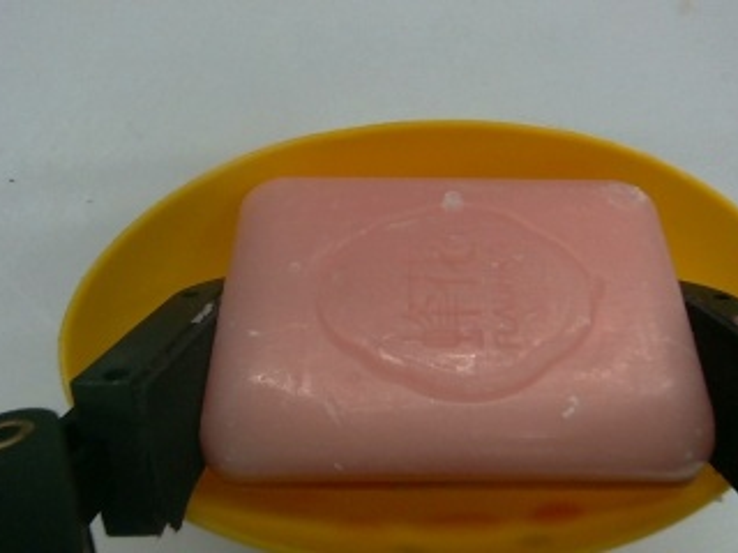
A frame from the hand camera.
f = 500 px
> how far apart point (77, 116) and the round yellow plastic soap dish near (151, 245)
Use cm. No need to be exact.
Roughly 10 centimetres.
> Range to point (121, 201) in cm? No need to be exact.
Maybe 15 centimetres.
> Range to the round yellow plastic soap dish near (151, 245) in cm? No need to be exact.
Somewhere near 9 centimetres.
> Estimate how far from the lens point (250, 468) is. Use cm. No need to be exact.
It's roughly 7 centimetres from the lens.
> In terms of depth, which comes first from the camera: point (633, 217) or point (593, 111)?
Point (633, 217) is closer.
> Going by depth from the camera, is point (77, 116) the nearer one relative to point (333, 279)?
No.
> What is the depth value of point (204, 349) in cm? No need to be exact.
Estimated at 8 centimetres.
